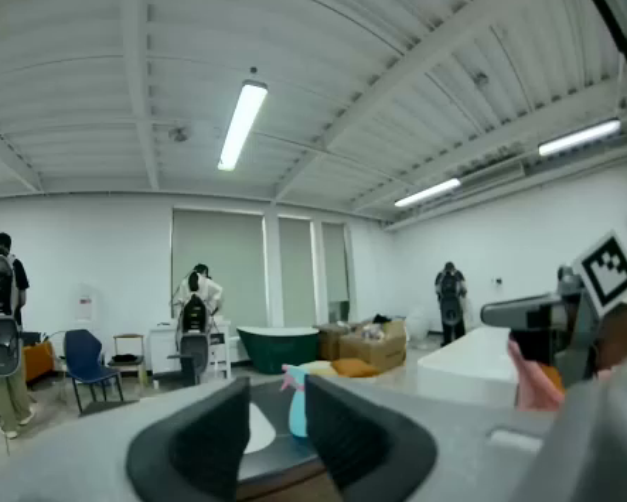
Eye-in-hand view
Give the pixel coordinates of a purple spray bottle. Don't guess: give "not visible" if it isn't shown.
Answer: not visible
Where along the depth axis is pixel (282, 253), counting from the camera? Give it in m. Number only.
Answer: 3.62
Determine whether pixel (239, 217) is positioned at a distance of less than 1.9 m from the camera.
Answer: nope
